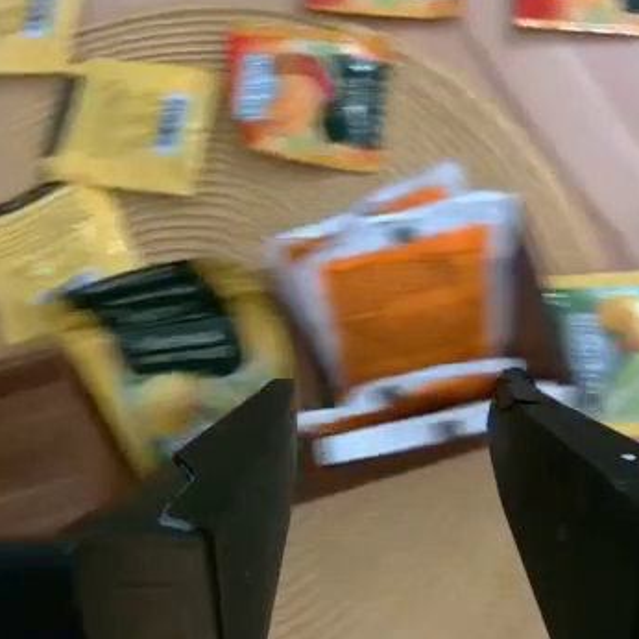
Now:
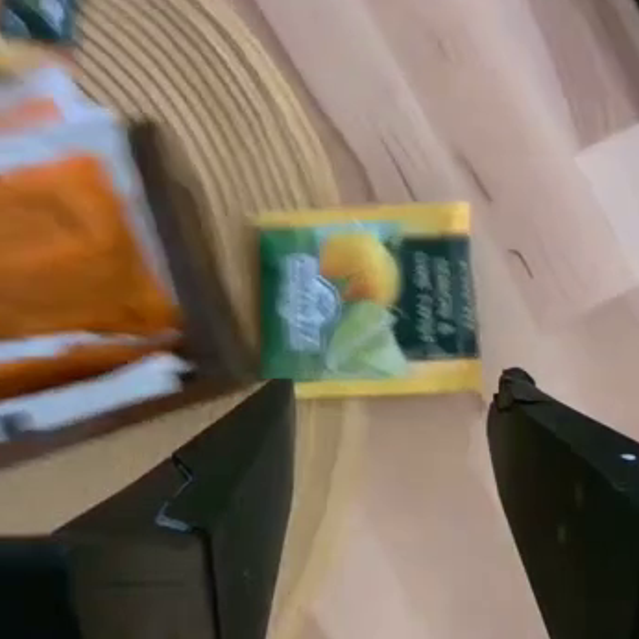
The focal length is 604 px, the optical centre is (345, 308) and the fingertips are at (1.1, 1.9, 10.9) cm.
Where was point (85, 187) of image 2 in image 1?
[472, 248]
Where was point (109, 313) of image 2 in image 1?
[453, 352]
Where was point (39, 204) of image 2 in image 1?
[435, 261]
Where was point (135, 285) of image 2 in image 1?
[477, 329]
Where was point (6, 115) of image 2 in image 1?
[407, 198]
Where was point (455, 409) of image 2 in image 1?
out of view
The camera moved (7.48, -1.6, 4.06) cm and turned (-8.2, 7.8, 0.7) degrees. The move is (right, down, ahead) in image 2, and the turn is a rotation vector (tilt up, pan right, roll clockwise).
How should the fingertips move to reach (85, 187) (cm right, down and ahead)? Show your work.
Same point in image 1: (472, 248)
Lens distortion: small
Without the rotation = (472, 248) rotated by (8.2, -7.8, -0.7) degrees = (389, 160)
Shift in x = 389 - 85 = 304 px
Pixels from centre = 389 - 345 = 44 px
Depth = (focal length × move right - pixels from centre × move ahead) / shift = (604 × 7.48 - 44 × 4.06) / 304 = (4517.92 - 178.64) / 304 = 4339.28 / 304 = 14.3 cm
Right of the camera = (x - centre x) × depth / focal length = (85 - 345) × 14.3 / 604 = -6.2 cm
Down from the camera = (y - centre y) × depth / focal length = (187 - 308) × 14.3 / 604 = -2.9 cm
From the fingertips = (right, down, depth) - fingertips = (-6.2, -2.9, 14.3) - (1.1, 1.9, 10.9) = (-7.3, -4.8, 3.4) cm
Is that point where the fingertips would close? no
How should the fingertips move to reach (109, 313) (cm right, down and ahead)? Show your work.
Same point in image 1: (453, 352)
Lens distortion: small
Without the rotation = (453, 352) rotated by (8.2, -7.8, -0.7) degrees = (370, 264)
Shift in x = 370 - 109 = 261 px
Pixels from centre = 370 - 345 = 25 px
Depth = (focal length × move right - pixels from centre × move ahead) / shift = (604 × 7.48 - 25 × 4.06) / 261 = (4517.92 - 101.5) / 261 = 4416.42 / 261 = 16.9 cm
Right of the camera = (x - centre x) × depth / focal length = (109 - 345) × 16.9 / 604 = -6.6 cm
Down from the camera = (y - centre y) × depth / focal length = (313 - 308) × 16.9 / 604 = 0.1 cm
From the fingertips = (right, down, depth) - fingertips = (-6.6, 0.1, 16.9) - (1.1, 1.9, 10.9) = (-7.7, -1.8, 6.0) cm
Is that point where the fingertips would close? no
